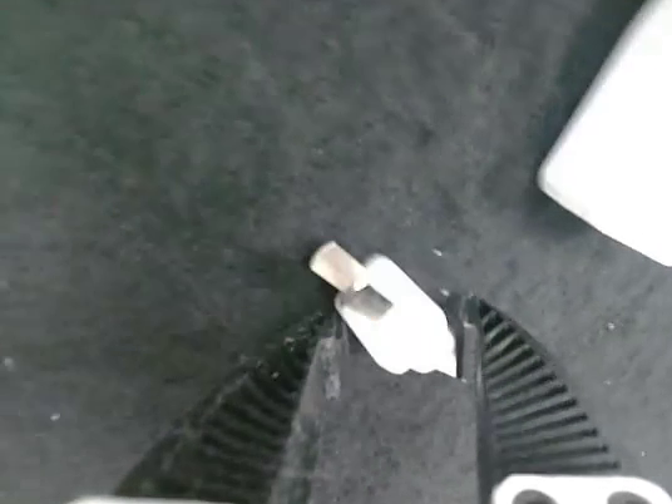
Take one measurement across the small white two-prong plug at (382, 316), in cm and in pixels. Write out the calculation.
Physical span ≈ 1.6 cm
Endpoints: (359, 340), (415, 284)
Span in pixels = √((415 − 359)² + (340 − 284)²) = 79 px
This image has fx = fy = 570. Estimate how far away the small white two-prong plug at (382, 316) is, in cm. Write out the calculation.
Depth = focal length × physical span ÷ span in pixels = 570 × 1.6 ÷ 79 = 11.5 cm
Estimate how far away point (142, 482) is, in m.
0.080
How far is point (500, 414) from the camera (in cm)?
9.5
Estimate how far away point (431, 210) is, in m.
0.112
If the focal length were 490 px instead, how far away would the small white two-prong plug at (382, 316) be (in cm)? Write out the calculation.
Depth = focal length × physical span ÷ span in pixels = 490 × 1.6 ÷ 79 = 9.9 cm
